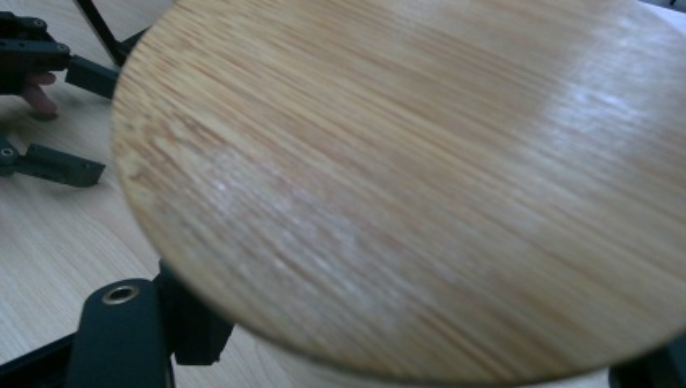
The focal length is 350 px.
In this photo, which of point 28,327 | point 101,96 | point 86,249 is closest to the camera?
point 28,327

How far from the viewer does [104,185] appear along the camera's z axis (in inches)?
9.59

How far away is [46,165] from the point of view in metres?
0.21

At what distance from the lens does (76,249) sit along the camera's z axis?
218 millimetres

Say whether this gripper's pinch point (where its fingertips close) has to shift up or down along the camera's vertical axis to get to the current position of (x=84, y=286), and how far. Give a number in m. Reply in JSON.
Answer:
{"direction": "down", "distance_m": 0.048}

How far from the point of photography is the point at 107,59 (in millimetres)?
323

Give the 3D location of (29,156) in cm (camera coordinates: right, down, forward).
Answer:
(-18.6, -2.2, 20.8)

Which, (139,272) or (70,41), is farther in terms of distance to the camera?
(70,41)

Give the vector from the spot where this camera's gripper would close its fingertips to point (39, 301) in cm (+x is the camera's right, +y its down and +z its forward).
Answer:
(-18.3, 5.6, 8.8)

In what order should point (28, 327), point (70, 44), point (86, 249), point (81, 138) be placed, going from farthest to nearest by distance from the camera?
point (70, 44)
point (81, 138)
point (86, 249)
point (28, 327)

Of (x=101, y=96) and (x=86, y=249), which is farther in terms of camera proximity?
(x=101, y=96)

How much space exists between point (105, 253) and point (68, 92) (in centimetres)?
17.3

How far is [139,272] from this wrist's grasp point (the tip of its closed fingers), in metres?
0.17

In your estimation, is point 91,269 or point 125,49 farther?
point 125,49

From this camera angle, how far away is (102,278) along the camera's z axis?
207 millimetres

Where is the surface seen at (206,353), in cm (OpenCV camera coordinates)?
(-2.8, 3.3, 7.3)

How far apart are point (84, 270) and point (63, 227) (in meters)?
0.04

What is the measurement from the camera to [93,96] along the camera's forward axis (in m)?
0.30

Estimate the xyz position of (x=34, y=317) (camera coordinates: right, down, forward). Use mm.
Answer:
(-172, 70, 196)

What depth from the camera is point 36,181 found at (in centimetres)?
24.8

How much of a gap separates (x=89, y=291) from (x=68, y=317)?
0.02 meters

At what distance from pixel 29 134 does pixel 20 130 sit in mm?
12

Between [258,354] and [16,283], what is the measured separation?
155 mm

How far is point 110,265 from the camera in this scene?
0.21m

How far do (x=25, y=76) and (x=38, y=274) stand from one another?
5.57 inches

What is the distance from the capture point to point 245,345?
18.4cm
